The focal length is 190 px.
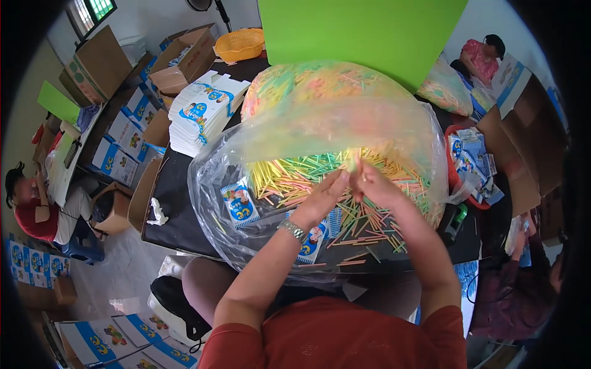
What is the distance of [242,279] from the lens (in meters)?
0.281

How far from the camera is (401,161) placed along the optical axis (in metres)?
0.418

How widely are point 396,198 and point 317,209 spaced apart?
145 mm

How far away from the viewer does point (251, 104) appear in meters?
0.452

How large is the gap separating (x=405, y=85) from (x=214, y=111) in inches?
26.79

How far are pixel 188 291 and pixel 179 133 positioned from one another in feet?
1.497

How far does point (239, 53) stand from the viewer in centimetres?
60.4

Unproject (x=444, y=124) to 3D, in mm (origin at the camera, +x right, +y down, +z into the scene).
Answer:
(671, -281, 563)

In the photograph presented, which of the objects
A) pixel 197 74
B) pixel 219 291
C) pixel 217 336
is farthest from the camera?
pixel 197 74

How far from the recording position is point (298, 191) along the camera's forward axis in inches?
17.85

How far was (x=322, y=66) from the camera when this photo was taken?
436 mm

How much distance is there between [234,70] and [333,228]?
0.934 meters

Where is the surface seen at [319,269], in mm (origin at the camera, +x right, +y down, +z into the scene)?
(68, 173, 386)

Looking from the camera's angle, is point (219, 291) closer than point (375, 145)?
Yes

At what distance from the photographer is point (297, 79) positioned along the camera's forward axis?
42.8 centimetres

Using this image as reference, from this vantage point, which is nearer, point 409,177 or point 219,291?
point 219,291

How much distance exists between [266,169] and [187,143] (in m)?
0.269

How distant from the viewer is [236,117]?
1.835 ft

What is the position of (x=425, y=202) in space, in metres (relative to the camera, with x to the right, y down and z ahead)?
(0.374, 0.032, 0.414)

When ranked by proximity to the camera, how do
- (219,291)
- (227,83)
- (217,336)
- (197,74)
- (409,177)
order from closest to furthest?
1. (217,336)
2. (219,291)
3. (409,177)
4. (227,83)
5. (197,74)

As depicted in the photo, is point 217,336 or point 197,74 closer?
point 217,336

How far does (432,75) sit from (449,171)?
48.3cm

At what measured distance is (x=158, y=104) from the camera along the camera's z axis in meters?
1.436
